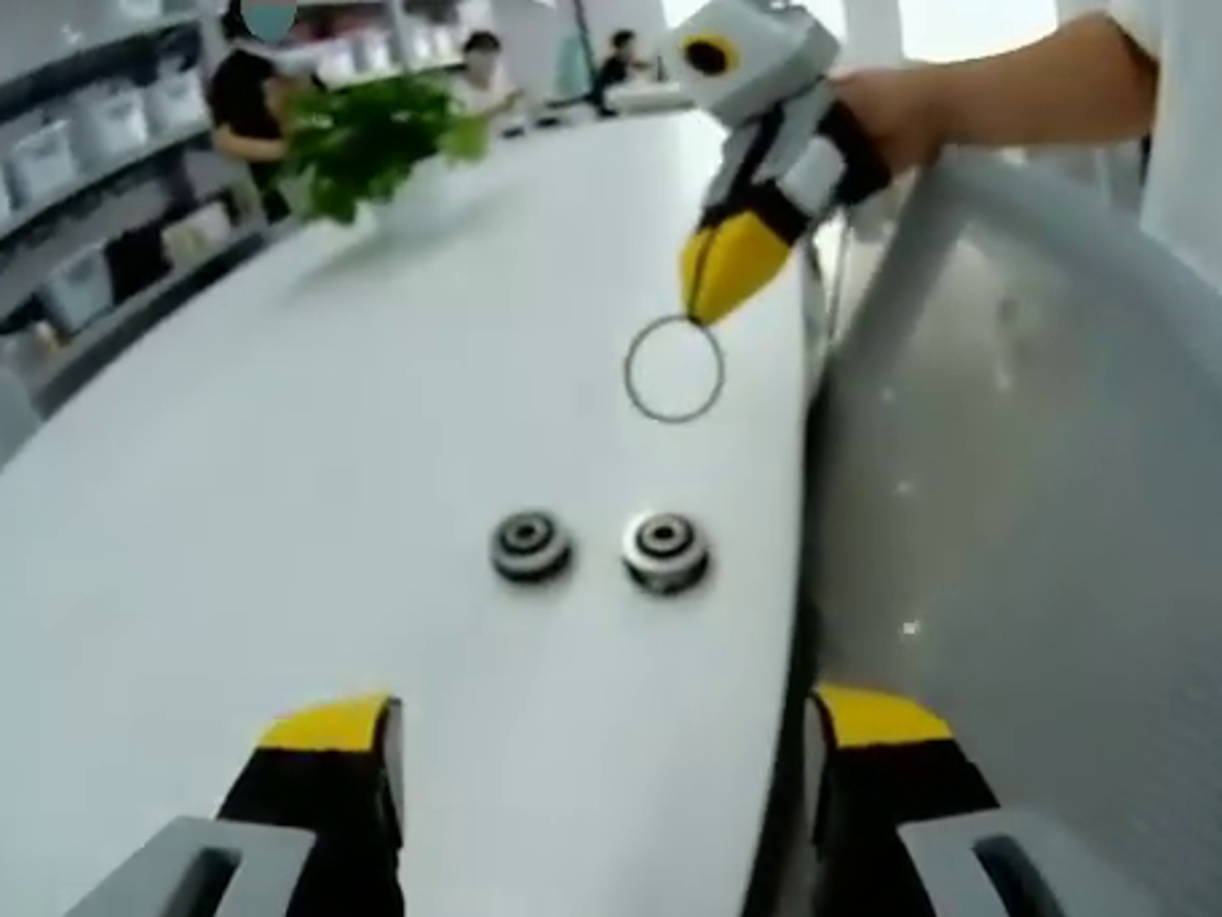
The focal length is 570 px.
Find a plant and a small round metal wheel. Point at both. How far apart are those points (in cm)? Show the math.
Plant: at (354, 137), depth ~ 70.4 cm
Small round metal wheel: at (664, 552), depth ~ 26.7 cm
Offset in the image plane ~ 62.9 cm
Depth offset = 70.4 - 26.7 = 43.7 cm
Total distance = sqrt(offset in the image plane**2 + depth offset**2) = sqrt(62.9**2 + 43.7**2) = 76.6 cm
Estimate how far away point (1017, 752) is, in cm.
14.2
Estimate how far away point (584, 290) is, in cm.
57.3
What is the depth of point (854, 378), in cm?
32.3
